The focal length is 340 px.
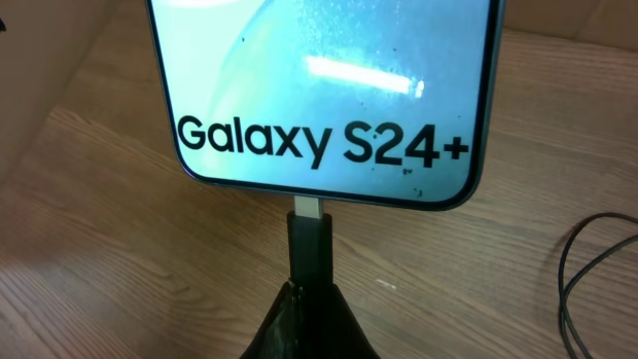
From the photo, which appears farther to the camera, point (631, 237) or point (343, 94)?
point (631, 237)

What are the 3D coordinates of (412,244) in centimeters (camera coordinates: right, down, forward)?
(12.1, 8.4, 43.3)

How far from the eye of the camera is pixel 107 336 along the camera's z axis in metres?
0.516

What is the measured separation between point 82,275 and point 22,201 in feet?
0.779

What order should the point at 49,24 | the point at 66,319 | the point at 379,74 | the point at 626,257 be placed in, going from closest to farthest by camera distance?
the point at 379,74 → the point at 626,257 → the point at 66,319 → the point at 49,24

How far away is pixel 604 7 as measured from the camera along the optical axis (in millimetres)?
397

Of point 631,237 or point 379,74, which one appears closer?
point 379,74

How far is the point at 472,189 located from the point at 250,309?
0.456 metres

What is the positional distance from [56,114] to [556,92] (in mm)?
905

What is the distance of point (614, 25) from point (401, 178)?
0.525 meters

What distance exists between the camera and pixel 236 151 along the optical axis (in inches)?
3.17

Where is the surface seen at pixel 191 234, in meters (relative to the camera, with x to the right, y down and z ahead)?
(-0.200, 0.086, 0.525)

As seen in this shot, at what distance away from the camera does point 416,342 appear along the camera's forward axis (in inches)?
15.79

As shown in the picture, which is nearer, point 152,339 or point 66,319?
point 152,339

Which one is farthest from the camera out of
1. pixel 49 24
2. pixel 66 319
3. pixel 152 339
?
pixel 49 24

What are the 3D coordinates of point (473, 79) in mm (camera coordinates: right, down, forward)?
(28, -18, 60)

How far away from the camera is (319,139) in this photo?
73 mm

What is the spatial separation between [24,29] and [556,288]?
3.136 ft

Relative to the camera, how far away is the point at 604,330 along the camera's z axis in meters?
0.355

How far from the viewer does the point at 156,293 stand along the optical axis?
1.684 ft

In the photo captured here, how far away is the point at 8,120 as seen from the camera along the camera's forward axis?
655 mm

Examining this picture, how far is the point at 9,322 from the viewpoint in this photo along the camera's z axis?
22.63 inches

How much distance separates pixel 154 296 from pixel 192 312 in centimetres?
7.3
